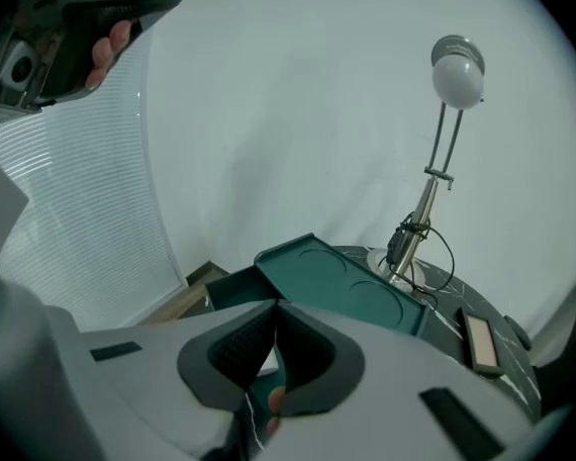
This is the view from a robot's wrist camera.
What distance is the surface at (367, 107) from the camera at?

38.3 centimeters.

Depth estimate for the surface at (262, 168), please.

65.4 centimeters.

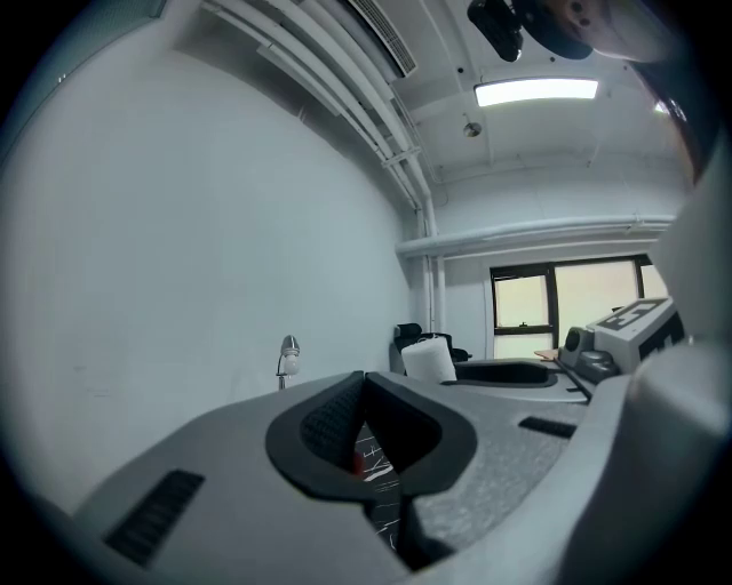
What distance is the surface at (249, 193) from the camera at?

76.8 centimeters.

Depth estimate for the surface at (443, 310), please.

217.1 centimeters.

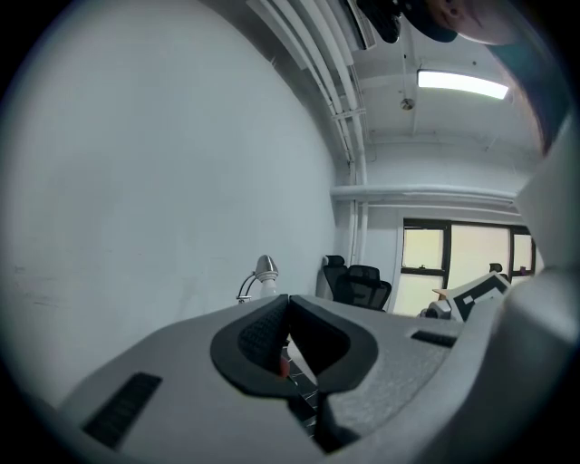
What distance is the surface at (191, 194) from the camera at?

50.5 centimeters.

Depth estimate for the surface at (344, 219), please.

242.7 centimeters.

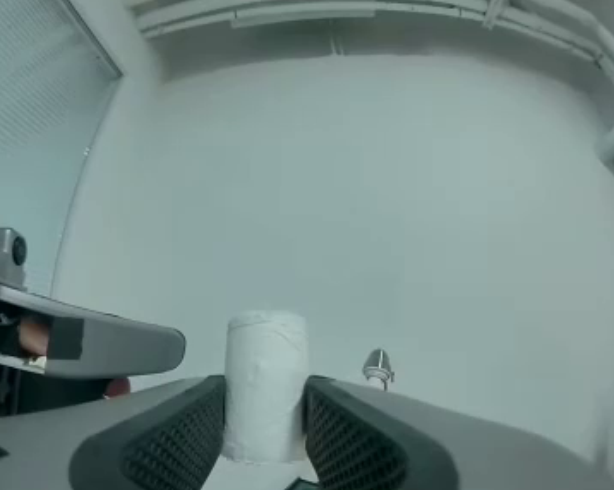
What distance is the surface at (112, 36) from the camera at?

87.9 centimeters.

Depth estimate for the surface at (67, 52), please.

64.1 centimeters.

